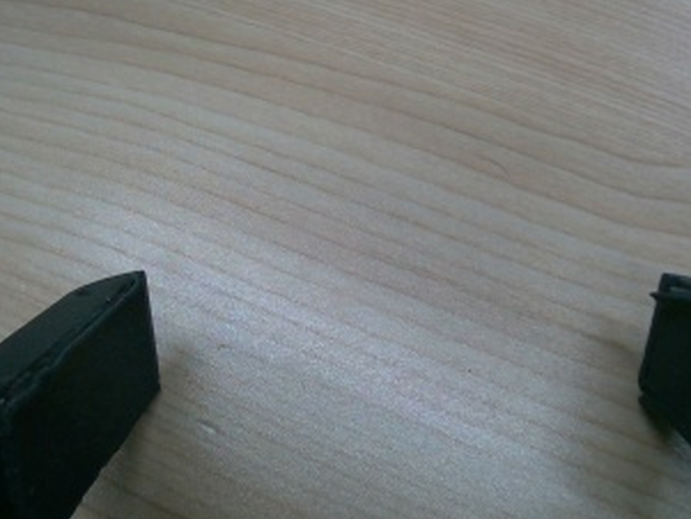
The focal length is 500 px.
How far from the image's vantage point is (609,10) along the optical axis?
0.458 feet

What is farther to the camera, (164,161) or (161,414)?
(164,161)

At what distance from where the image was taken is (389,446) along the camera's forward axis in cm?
9.0

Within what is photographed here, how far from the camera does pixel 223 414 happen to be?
0.307 feet

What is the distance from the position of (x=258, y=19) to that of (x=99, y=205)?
69 mm

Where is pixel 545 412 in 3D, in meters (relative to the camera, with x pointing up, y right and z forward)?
(-0.029, 0.037, 0.092)

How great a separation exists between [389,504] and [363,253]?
0.049 m

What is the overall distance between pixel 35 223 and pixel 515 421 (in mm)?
110

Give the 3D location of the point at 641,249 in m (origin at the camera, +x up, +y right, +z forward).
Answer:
(0.002, 0.064, 0.107)

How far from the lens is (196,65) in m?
0.132

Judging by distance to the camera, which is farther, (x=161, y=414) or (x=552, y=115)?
(x=552, y=115)

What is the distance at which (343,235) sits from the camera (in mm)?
110

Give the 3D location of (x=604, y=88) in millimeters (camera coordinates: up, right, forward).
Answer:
(44, 67, 126)

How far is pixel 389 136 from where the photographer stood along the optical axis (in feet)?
0.396

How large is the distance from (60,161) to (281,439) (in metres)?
0.084

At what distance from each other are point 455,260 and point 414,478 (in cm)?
4.4

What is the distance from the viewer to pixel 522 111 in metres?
0.124

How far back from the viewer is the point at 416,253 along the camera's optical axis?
107 mm

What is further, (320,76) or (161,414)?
(320,76)

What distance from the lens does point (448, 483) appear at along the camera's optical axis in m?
0.088

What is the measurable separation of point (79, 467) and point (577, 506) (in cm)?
7.9
